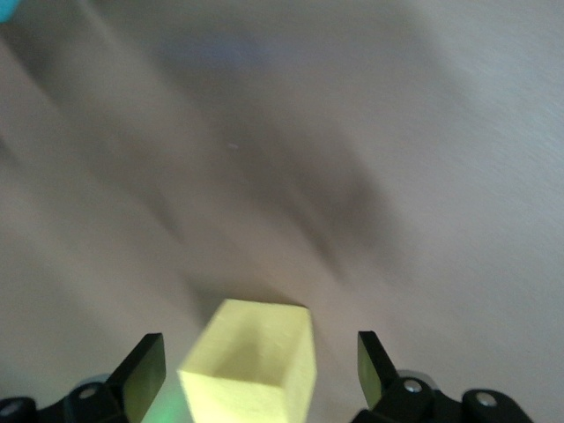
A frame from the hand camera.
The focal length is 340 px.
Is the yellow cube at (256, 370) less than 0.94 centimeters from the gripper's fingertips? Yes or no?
no
